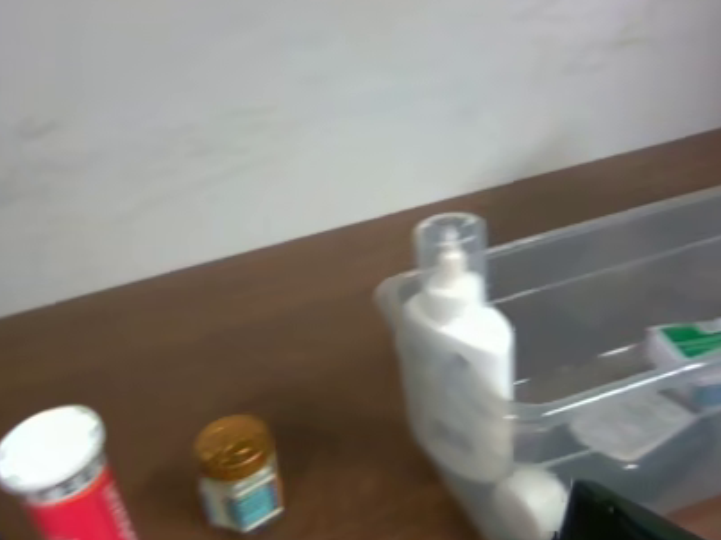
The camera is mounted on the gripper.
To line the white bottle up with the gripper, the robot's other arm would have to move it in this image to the left.
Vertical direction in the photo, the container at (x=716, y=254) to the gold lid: down.
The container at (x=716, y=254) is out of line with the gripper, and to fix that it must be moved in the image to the left.
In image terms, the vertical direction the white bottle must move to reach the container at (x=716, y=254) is up.
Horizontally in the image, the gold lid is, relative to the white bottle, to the left.
